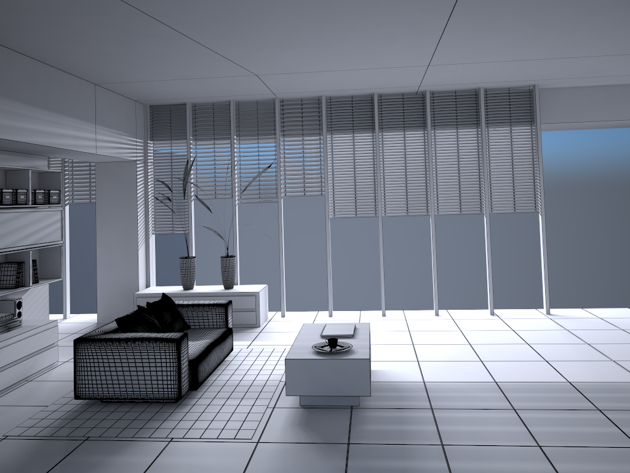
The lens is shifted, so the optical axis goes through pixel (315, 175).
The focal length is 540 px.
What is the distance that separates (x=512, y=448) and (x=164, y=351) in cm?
259

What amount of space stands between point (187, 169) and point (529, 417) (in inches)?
201

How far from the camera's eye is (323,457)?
3373 millimetres

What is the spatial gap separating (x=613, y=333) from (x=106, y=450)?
5.35m

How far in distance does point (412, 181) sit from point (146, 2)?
15.2 feet

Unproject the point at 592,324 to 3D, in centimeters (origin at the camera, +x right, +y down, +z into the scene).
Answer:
(333, 178, 651)

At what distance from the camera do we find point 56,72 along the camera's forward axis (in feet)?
18.6

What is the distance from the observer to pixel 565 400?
4166 millimetres

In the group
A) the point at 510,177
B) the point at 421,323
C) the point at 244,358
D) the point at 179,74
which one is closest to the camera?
the point at 244,358

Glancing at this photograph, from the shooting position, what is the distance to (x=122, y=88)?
676 centimetres

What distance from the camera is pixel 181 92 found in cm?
705

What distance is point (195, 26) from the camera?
175 inches

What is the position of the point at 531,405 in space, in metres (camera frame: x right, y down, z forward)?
(1.63, 1.73, 4.09)

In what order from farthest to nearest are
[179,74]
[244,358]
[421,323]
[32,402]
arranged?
[421,323] → [179,74] → [244,358] → [32,402]

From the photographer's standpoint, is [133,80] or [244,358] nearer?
[244,358]

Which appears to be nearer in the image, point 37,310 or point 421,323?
point 37,310

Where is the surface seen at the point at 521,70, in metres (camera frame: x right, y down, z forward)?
(2.45, -1.25, 6.43)

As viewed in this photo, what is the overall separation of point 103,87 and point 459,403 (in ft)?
17.3

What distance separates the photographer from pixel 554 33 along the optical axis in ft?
16.3

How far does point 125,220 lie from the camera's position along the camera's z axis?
7499 mm

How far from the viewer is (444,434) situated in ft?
11.9

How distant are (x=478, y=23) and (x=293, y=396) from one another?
137 inches

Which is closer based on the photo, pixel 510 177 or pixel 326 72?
pixel 326 72
